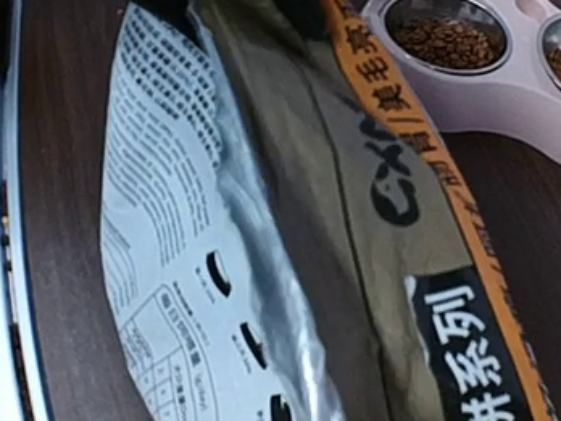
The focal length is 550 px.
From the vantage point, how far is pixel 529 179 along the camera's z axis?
426 millimetres

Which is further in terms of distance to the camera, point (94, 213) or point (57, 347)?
point (94, 213)

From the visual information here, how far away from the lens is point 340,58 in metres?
0.15

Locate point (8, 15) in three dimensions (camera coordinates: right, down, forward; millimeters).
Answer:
(-275, -183, 474)

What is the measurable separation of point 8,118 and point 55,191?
0.09 meters

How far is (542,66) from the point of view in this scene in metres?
0.42

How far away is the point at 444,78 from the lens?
408 mm

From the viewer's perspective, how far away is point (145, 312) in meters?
0.22

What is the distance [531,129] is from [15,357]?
0.44 metres

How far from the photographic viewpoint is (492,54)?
0.45 meters

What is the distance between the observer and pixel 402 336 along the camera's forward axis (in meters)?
0.10

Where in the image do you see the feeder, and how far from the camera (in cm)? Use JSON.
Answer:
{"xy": [537, 129], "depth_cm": 42.8}

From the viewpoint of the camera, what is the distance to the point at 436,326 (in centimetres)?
10.7

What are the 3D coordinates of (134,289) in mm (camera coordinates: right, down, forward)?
(-64, 35, 232)

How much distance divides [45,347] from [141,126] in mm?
206

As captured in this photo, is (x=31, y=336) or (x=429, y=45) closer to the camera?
(x=31, y=336)

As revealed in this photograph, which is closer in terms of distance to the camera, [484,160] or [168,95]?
[168,95]

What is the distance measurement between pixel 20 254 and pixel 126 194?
19.2 centimetres
